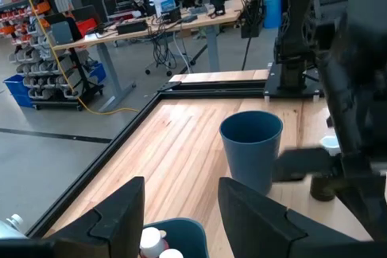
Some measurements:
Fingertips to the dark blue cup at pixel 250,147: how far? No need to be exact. It measures 26 centimeters.
